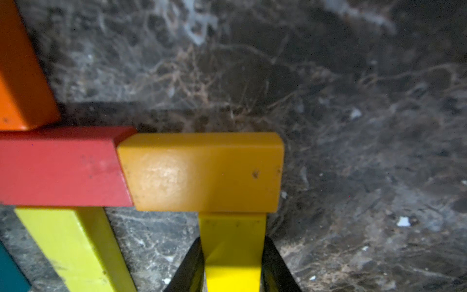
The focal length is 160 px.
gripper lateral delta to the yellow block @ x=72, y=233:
Left: 3.2 inches.
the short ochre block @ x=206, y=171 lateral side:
Left.
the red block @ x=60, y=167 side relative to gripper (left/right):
Left.
